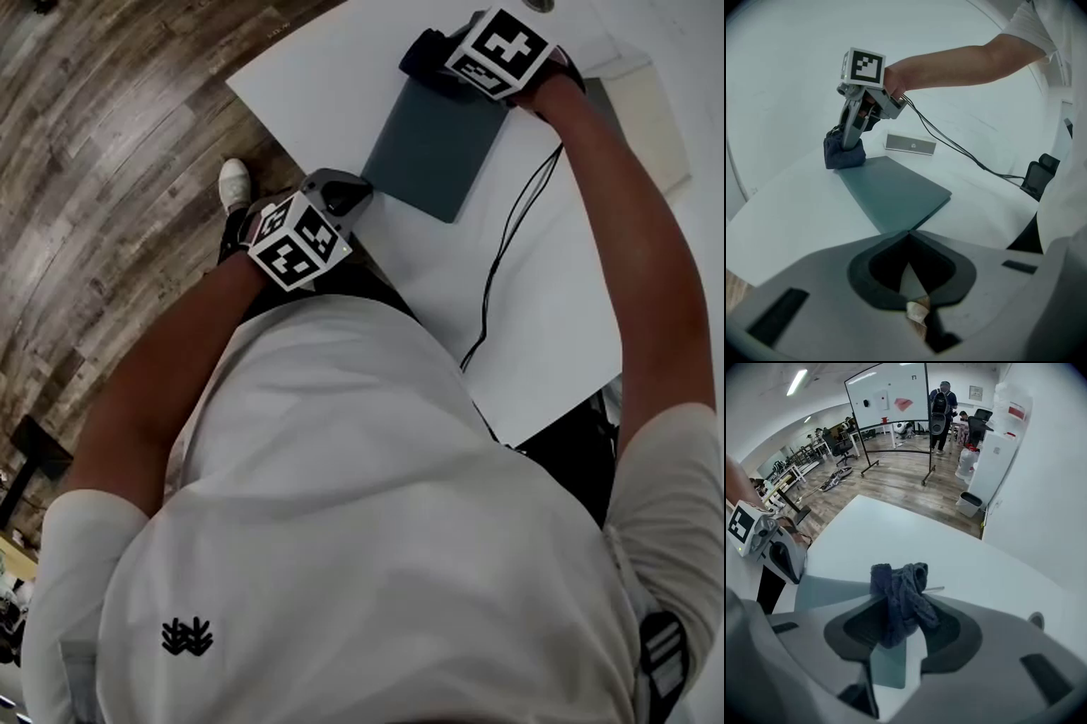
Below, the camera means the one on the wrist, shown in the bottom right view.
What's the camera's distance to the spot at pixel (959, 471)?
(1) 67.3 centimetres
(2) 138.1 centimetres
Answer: 2
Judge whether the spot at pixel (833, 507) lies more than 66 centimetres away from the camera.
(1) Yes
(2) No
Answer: 1
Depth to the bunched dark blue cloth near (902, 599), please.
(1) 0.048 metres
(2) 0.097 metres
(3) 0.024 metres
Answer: 2
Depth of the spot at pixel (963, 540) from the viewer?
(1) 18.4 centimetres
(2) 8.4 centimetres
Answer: 1
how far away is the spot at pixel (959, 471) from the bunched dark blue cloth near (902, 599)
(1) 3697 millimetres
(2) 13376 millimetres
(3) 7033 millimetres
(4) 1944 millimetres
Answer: 4
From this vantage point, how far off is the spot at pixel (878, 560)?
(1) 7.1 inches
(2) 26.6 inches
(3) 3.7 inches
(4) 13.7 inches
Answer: 1
